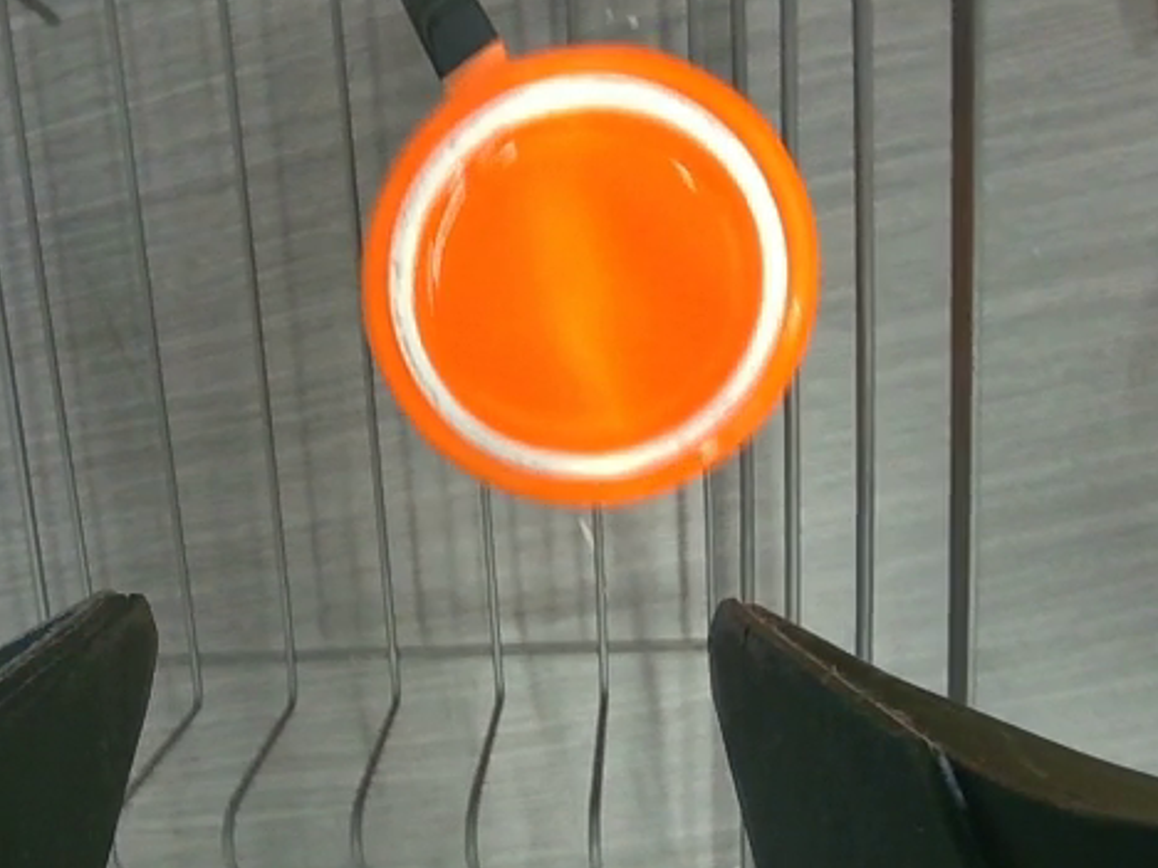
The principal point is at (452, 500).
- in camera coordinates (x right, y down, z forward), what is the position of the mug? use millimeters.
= (25, -40, 173)
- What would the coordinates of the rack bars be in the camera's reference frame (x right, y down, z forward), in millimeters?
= (-58, -45, 289)
